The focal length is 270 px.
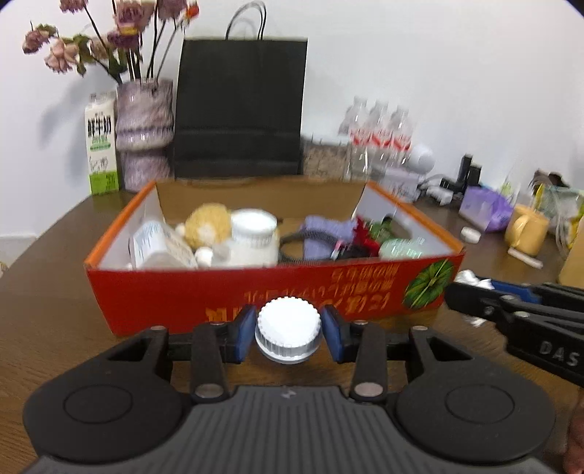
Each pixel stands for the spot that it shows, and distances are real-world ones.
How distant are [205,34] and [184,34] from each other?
2.05 inches

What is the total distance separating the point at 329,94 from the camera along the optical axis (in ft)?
1.946

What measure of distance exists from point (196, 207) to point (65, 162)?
539 mm

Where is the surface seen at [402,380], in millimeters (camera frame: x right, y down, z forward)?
(87, 105, 179)

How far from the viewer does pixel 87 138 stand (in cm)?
44.5

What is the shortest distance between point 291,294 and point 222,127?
16.61 inches

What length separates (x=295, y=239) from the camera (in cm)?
36.3

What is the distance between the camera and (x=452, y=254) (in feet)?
0.728

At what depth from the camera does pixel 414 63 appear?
0.567m

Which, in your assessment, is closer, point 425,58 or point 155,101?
point 155,101

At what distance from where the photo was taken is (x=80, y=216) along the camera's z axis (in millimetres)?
400

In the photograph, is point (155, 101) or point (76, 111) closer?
point (155, 101)

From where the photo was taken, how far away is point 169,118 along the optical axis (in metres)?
0.488

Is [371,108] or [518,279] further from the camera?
[371,108]

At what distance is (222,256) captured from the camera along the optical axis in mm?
217

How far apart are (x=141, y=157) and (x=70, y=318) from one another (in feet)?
1.311

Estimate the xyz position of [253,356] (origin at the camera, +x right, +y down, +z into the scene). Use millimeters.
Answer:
(-28, 87, 196)

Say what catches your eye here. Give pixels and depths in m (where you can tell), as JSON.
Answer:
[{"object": "red box", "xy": [226, 295], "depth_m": 0.187}, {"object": "white jar", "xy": [254, 239], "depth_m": 0.234}, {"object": "brown table", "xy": [47, 310]}, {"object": "black cable", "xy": [303, 244]}, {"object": "green-and-white milk carton", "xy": [102, 146], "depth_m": 0.470}, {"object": "white ribbed cap", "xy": [288, 334], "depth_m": 0.135}]
